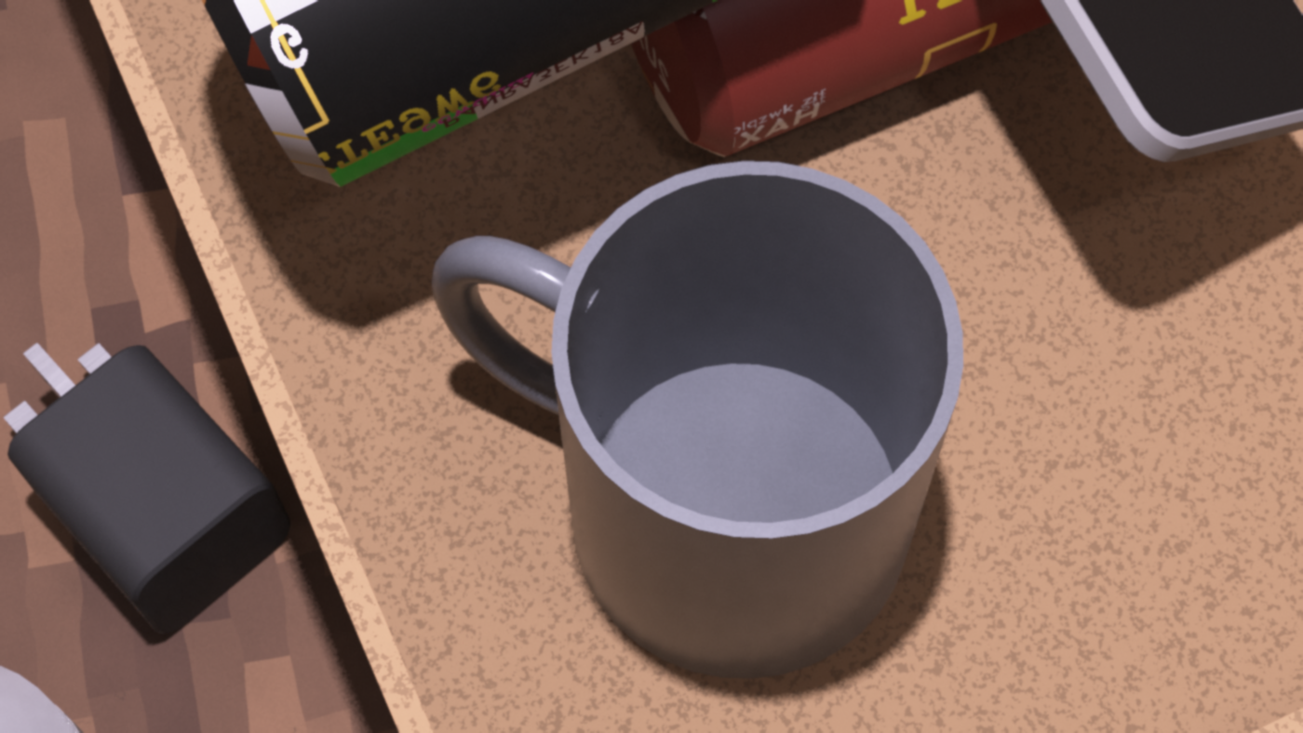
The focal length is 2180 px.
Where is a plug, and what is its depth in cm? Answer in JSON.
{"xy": [146, 483], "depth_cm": 48.3}
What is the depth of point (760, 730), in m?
0.49
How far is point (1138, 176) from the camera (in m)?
0.55
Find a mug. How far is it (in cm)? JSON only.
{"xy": [733, 405], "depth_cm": 52.3}
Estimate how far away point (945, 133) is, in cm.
55.6
